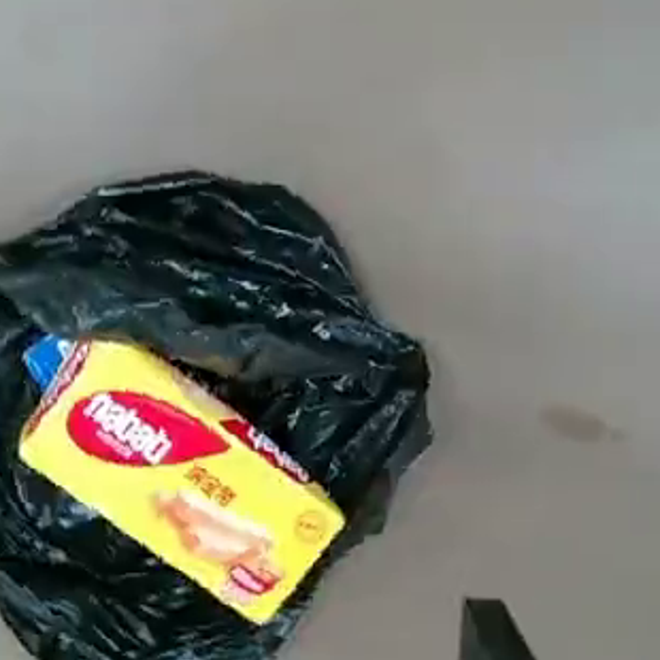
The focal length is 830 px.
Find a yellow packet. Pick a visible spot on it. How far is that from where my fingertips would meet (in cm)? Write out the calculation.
Where the fingertips would meet: pixel (222, 612), depth ≈ 15.6 cm
Yellow packet: pixel (188, 484), depth ≈ 53.3 cm
Ahead = object depth - fingertip depth = 53.3 - 15.6 = 37.7 cm
Right of the fingertips ≈ -4.2 cm
Down from the fingertips ≈ 4.0 cm
Straight-line distance = √(ahead² + right² + down²) = √(37.7² + (-4.2)² + 4.0²) = 38.1 cm
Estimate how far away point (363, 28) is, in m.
0.554
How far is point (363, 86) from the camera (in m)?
0.563
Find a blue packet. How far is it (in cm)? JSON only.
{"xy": [43, 356], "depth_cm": 54.1}
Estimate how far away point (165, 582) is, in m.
0.637
